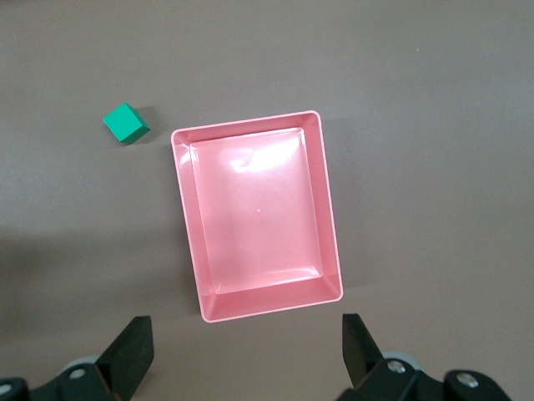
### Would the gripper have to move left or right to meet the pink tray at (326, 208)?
right

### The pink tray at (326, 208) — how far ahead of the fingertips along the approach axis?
39.5 centimeters

